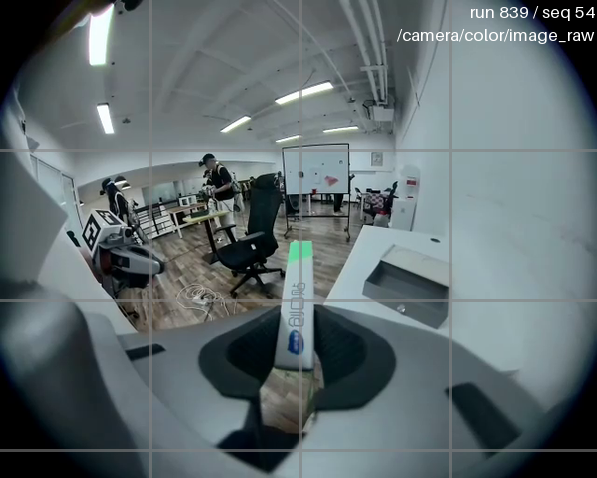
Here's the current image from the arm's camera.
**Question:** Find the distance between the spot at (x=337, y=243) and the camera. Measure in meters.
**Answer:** 2.43 m

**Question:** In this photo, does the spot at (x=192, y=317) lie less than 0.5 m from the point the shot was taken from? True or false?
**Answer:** false

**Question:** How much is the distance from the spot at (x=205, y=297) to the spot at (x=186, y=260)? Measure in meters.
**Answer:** 1.28 m

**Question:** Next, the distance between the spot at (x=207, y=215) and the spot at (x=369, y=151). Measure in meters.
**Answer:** 5.70 m

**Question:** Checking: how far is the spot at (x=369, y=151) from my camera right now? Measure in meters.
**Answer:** 4.57 m

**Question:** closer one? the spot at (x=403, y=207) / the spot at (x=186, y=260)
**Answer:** the spot at (x=403, y=207)

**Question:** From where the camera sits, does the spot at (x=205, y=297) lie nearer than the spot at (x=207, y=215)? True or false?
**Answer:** true

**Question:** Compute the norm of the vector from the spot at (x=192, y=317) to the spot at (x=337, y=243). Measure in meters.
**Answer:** 2.29 m

